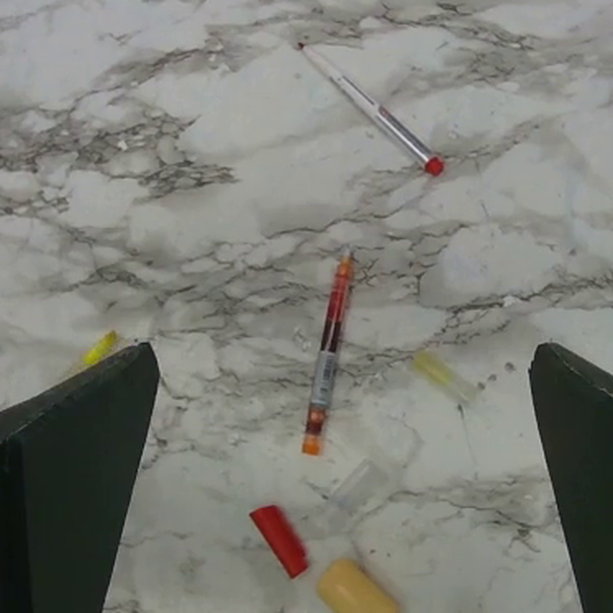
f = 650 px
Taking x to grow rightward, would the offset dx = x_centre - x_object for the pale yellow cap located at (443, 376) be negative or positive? negative
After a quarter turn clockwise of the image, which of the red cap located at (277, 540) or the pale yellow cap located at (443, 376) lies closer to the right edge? the pale yellow cap
